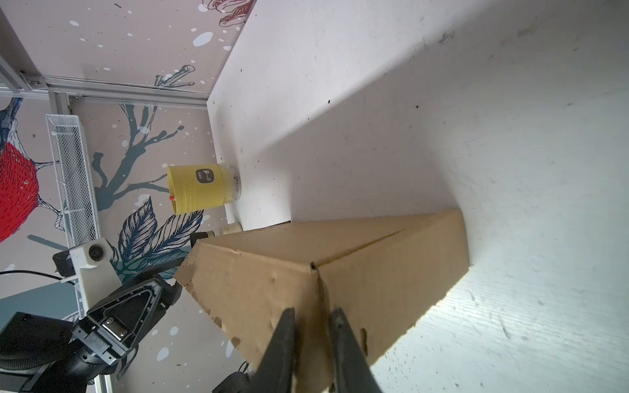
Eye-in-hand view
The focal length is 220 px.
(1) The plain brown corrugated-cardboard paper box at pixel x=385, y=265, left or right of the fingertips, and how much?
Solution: 40 millimetres to the right
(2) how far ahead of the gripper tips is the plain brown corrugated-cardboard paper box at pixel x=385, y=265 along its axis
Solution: 29 millimetres
